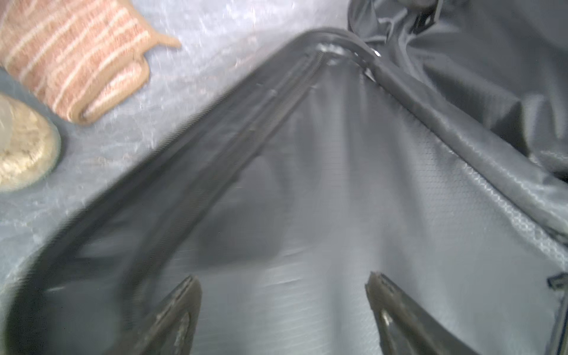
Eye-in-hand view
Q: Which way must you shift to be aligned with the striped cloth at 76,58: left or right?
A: Confirmed: left.
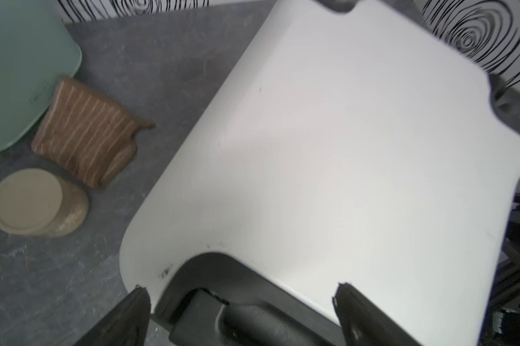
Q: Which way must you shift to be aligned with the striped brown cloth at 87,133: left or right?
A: Confirmed: left.
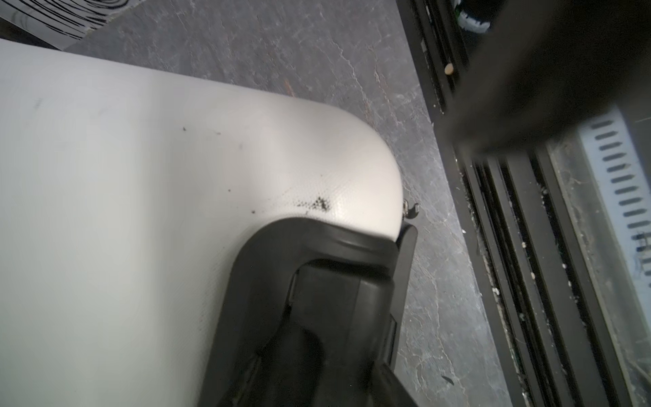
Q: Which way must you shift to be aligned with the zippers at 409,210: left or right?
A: Confirmed: right.
